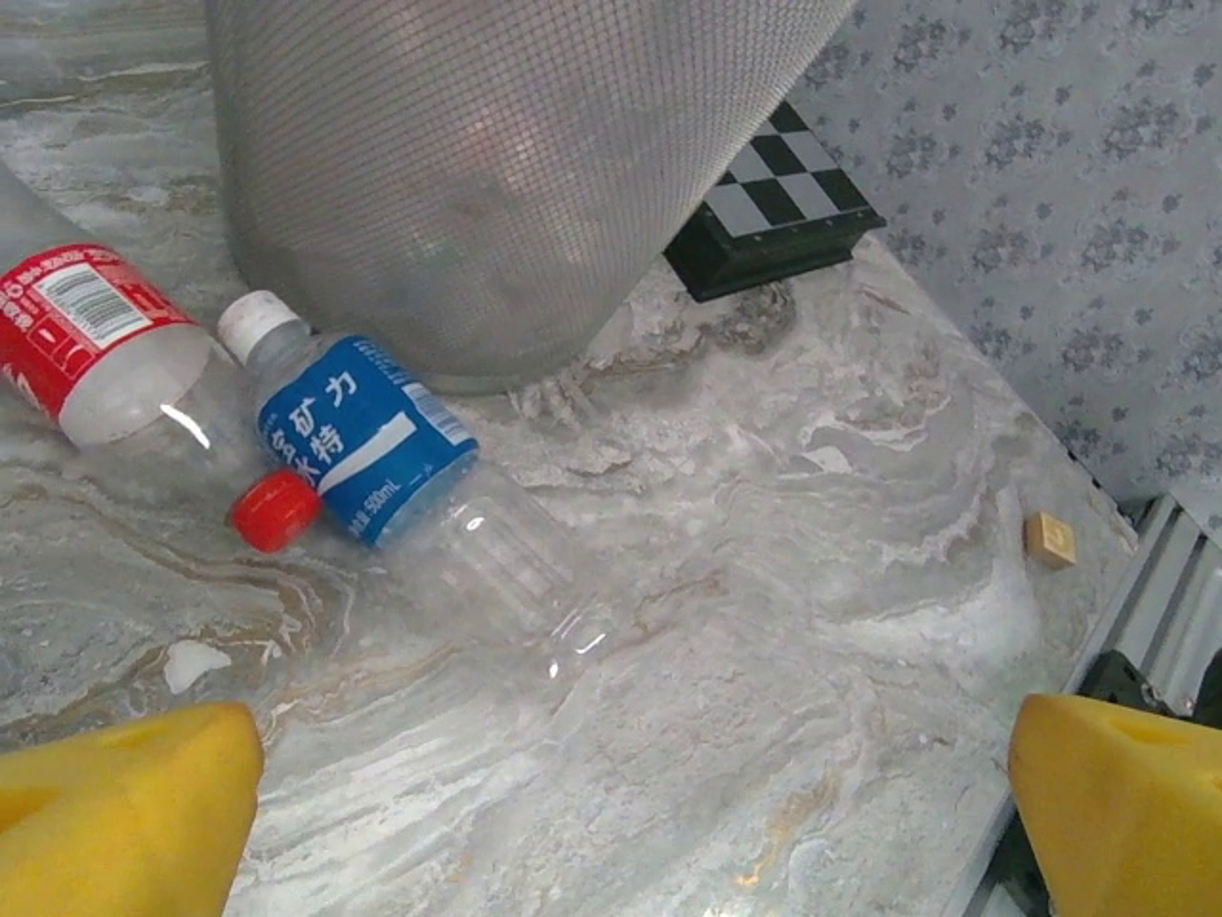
Grasp planning: width of the small tan block at pixel (1051, 539)? Answer: 35 mm.
From where this photo was taken, how far away is the red label at pixel (73, 300)? Answer: 262 mm.
